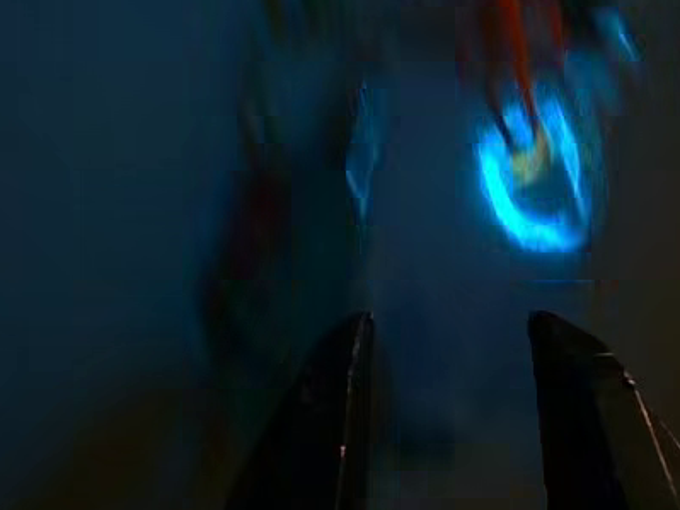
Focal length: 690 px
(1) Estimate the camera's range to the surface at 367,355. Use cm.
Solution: 10.3 centimetres
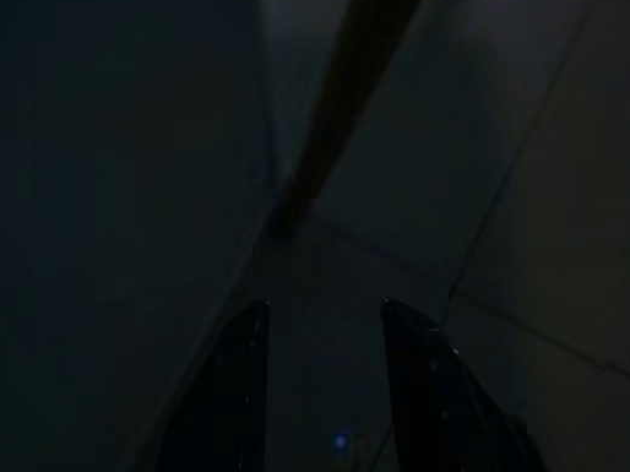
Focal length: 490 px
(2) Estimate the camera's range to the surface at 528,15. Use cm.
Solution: 84.3 centimetres
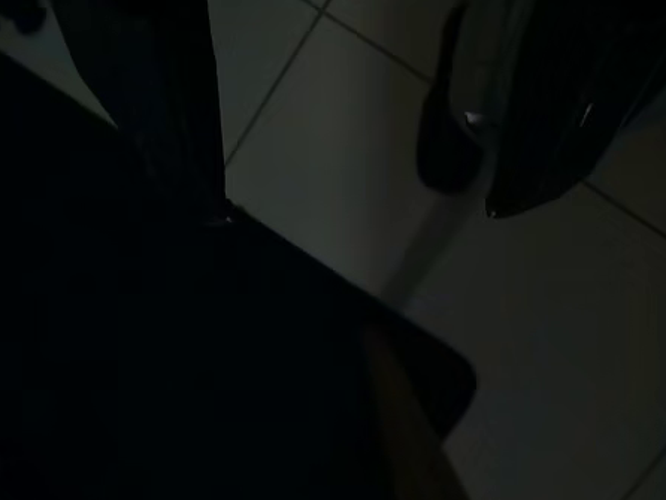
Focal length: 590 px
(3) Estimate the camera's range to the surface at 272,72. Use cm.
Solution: 67.0 centimetres
